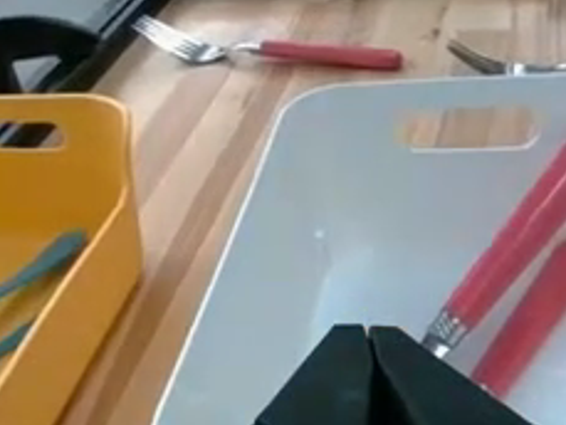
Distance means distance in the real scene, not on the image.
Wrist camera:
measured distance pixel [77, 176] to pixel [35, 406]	12.5 centimetres.
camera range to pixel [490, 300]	29.0 centimetres.
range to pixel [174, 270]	37.8 centimetres.
